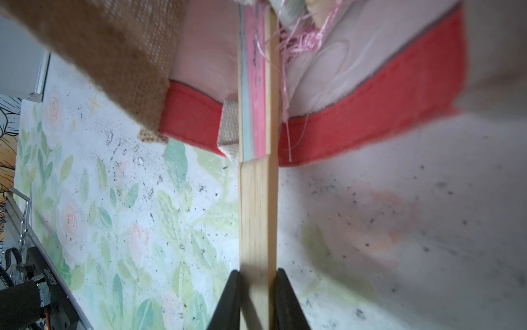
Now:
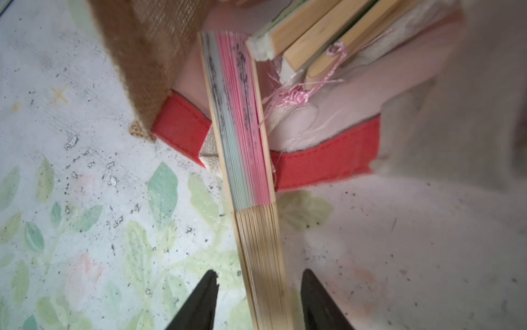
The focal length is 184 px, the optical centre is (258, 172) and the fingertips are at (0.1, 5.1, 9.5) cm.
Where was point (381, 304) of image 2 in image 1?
[411, 228]
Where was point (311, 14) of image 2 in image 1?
out of view
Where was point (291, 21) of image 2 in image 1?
out of view
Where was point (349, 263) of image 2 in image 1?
[364, 187]
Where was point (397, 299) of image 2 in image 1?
[435, 219]
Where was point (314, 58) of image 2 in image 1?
out of view
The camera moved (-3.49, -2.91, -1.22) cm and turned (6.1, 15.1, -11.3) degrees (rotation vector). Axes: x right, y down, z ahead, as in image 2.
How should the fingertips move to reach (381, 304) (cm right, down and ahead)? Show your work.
In image 1: (411, 228)
Lens distortion: small
With the camera's turn undone = (411, 228) rotated by (-6.1, -15.1, 11.3) degrees = (334, 261)
Parallax in x = 334 - 381 = -47 px
Pixels from centre = 334 - 258 = 76 px
Depth = (focal length · move right - pixels from centre · move ahead) / parallax = (184 · (-3.49) - 76 · (-1.22)) / (-47) = (-642.16 - (-92.72)) / (-47) = -549.44 / (-47) = 11.7 cm
Right of the camera ≈ 7.8 cm
Down from the camera ≈ 7.8 cm
Offset = (right, down, depth) - fingertips = (7.8, 7.8, 11.7) - (0.1, 5.1, 9.5) = (7.7, 2.7, 2.2) cm
If I closed now, would that point be between the fingertips? no
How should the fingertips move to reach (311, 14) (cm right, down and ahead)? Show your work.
In image 1: out of view, so can't triangulate
Depth ≈ 8.5 cm
Right of the camera ≈ 2.4 cm
Down from the camera ≈ -6.7 cm
Offset = (right, down, depth) - fingertips = (2.4, -6.7, 8.5) - (0.1, 5.1, 9.5) = (2.3, -11.8, -1.0) cm
If I closed now, would that point be between the fingertips? no
